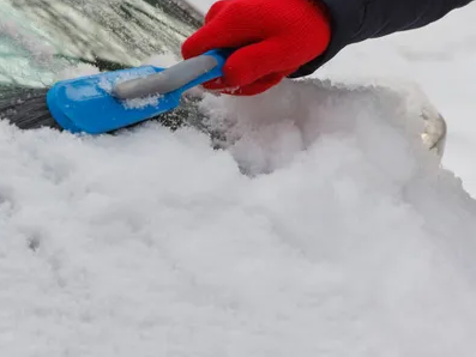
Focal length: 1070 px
Depth to the blue snow brush located at 112,97, please.
A) 33.8 inches
B) 132.4 inches
C) 17.1 inches
D) 66.9 inches
Answer:
A
I need the actual distance from the gray handle grip located at 166,78 to the blue snow brush located at 112,97, not the on-screen one.
A) 1.0 inches
B) 0.5 inches
C) 1.9 inches
Answer:
C
Tell me how far into the scene the red glove located at 261,38 sits, measured from the camera.
A) 36.5 inches
B) 80.0 inches
C) 54.0 inches
Answer:
A
From the camera, how far is the gray handle grip located at 166,78?
A) 17.6 inches
B) 67.3 inches
C) 34.4 inches
Answer:
C
Estimate, in the real 3D scene, the distance from pixel 269,246 to the red glove located at 261,38.
A) 15.5 inches
B) 4.6 inches
C) 28.3 inches
D) 8.4 inches
Answer:
D
